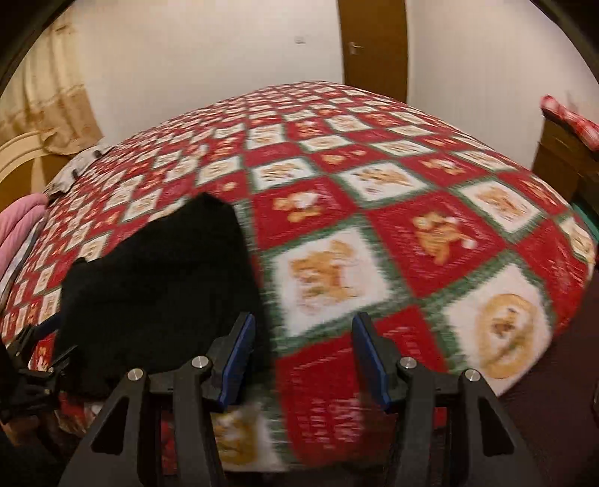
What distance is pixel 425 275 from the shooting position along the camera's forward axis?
133 millimetres

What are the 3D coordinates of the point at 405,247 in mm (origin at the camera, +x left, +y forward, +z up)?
(-75, 154, 7)

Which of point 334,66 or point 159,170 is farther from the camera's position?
point 334,66

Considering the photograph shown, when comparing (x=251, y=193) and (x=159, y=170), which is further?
(x=159, y=170)

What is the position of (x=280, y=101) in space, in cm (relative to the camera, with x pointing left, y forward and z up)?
(8.5, 76.1, 62.3)

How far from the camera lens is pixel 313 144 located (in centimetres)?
37.0

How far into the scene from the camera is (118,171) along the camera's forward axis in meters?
0.532

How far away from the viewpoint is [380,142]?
0.337m

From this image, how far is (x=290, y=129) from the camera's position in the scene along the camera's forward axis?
46.2cm

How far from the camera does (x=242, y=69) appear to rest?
5.280ft

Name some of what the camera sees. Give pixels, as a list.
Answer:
- pants (157,292)
- beige curtain (49,97)

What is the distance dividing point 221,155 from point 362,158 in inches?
11.19

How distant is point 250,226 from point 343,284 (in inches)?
4.60

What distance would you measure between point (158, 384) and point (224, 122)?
0.769 meters

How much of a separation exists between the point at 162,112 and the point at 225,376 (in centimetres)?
255.8

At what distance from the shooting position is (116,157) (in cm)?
73.2

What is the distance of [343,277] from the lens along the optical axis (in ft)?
0.509

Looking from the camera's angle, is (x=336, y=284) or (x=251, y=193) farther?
(x=251, y=193)
